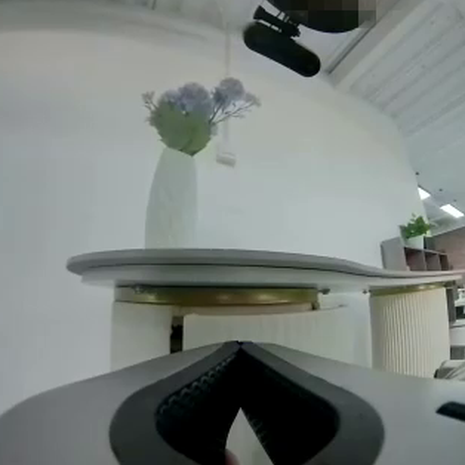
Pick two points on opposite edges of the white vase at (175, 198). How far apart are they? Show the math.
Actual span ≈ 6.5 cm
Edge pixels: (150, 198), (196, 198)
Span in the image = 196 − 150 = 46 px
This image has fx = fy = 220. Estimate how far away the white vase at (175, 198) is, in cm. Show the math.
Depth = focal length × actual span ÷ span in the image = 220 × 6.5 ÷ 46 = 31.1 cm
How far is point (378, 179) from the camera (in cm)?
150.9
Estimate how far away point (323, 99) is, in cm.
154.7
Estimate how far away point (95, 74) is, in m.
0.832
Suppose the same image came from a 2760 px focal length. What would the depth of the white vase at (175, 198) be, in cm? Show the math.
Depth = focal length × actual span ÷ span in the image = 2760 × 6.5 ÷ 46 = 390.0 cm
